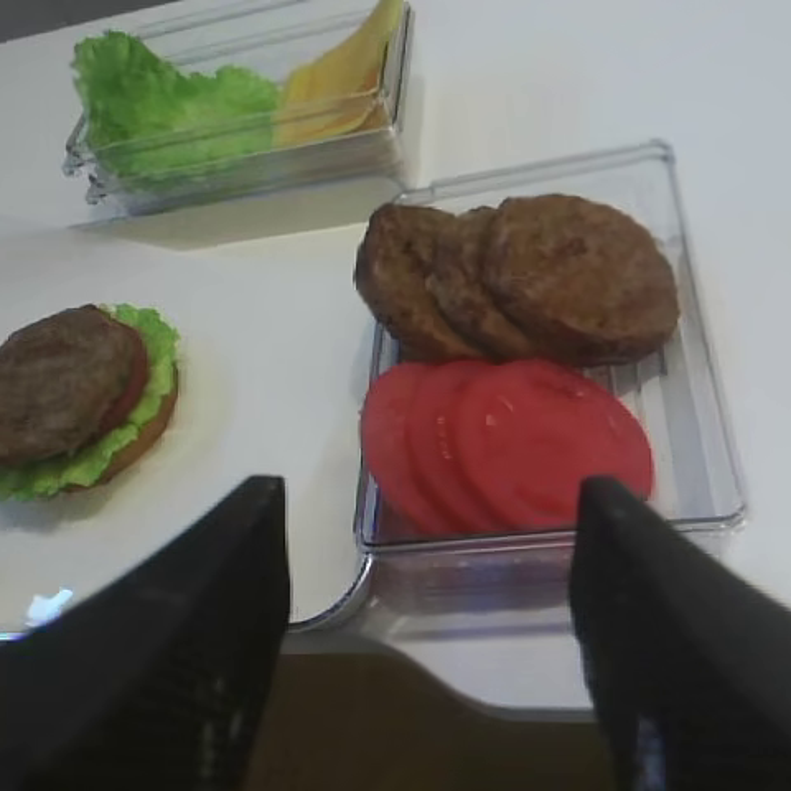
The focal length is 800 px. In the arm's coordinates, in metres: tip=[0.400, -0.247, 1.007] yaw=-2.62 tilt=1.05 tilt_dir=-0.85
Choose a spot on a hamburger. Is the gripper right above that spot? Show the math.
Hamburger: at (60, 407)
Where the gripper would land: (615, 772)
Error right in the image ≈ -0.224 m
Error up in the image ≈ 0.155 m
Image right, in the arm's axes = (cos(yaw), sin(yaw)) = (cos(-2.62), sin(-2.62)) = (-0.867, -0.498)
Image up, in the arm's axes = (-sin(yaw), cos(yaw)) = (0.498, -0.867)
Move = error right * image right + error up * image up = -0.224 * (-0.867, -0.498) + 0.155 * (0.498, -0.867) = (0.271, -0.023) m
Target = tip + move = (0.400, -0.247) + (0.271, -0.023) = (0.671, -0.270) m
Length of the move = sqrt(0.271^2 + (-0.023)^2) = 0.272 m
Lined up (within 0.02 m)? 0.272 >= 0.02, so no
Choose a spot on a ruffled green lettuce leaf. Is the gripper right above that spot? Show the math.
Ruffled green lettuce leaf: at (38, 482)
Where the gripper would land: (615, 772)
Error right in the image ≈ -0.240 m
Error up in the image ≈ 0.129 m
Image right, in the arm's axes = (cos(yaw), sin(yaw)) = (cos(-2.62), sin(-2.62)) = (-0.867, -0.498)
Image up, in the arm's axes = (-sin(yaw), cos(yaw)) = (0.498, -0.867)
Move = error right * image right + error up * image up = -0.240 * (-0.867, -0.498) + 0.129 * (0.498, -0.867) = (0.272, 0.008) m
Target = tip + move = (0.400, -0.247) + (0.272, 0.008) = (0.672, -0.239) m
Length of the move = sqrt(0.272^2 + 0.008^2) = 0.272 m
Lined up (within 0.02 m)? 0.272 >= 0.02, so no
